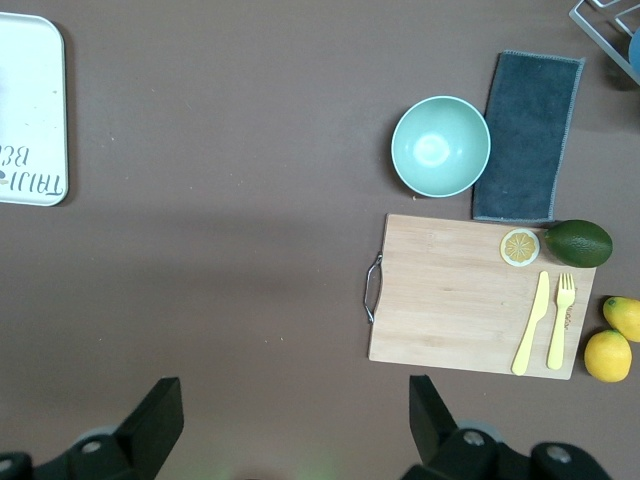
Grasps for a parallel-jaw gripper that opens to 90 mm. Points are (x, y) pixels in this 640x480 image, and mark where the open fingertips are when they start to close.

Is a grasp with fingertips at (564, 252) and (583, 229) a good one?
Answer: No

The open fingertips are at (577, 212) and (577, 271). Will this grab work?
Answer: Yes

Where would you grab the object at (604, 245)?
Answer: [[561, 270], [584, 213]]

